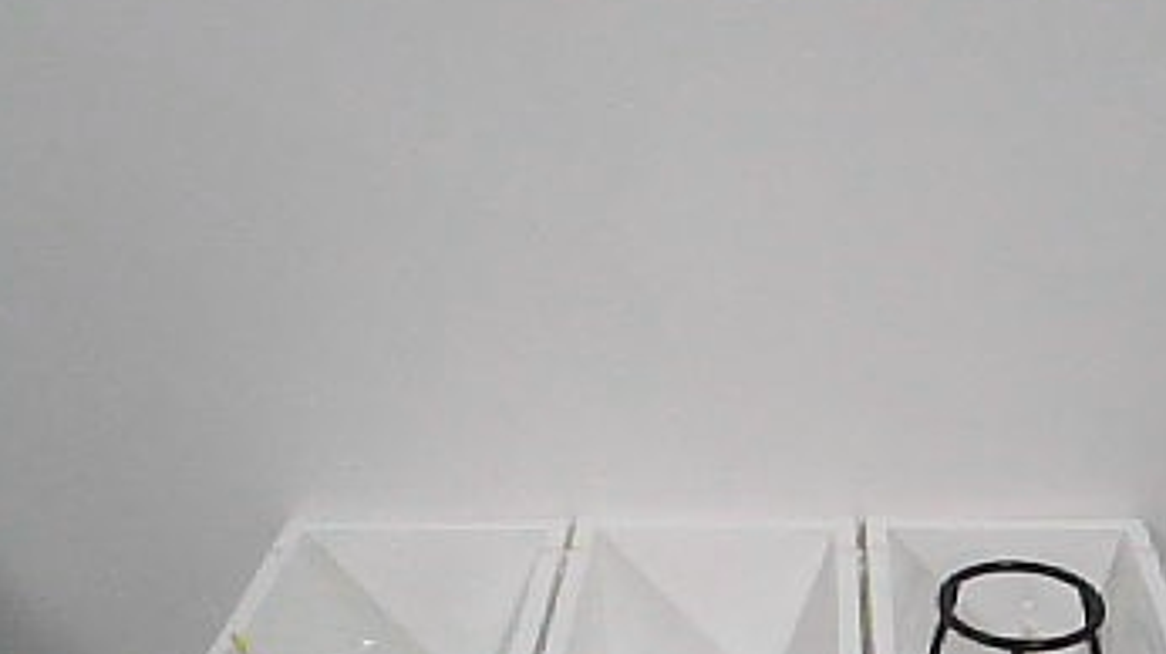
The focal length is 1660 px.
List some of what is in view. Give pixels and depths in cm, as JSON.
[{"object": "black wire tripod stand", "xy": [1012, 645], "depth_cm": 92.3}]
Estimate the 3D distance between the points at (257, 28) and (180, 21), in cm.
3.8
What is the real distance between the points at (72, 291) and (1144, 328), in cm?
56.0
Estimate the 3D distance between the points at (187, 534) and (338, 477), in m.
0.10
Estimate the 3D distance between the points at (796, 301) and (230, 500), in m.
0.33
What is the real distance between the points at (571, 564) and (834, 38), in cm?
30.2
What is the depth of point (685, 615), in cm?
92.5
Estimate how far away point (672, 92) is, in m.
0.82
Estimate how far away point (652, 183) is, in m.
0.84
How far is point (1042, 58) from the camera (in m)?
0.81
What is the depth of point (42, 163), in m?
0.83
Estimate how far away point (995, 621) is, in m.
0.92
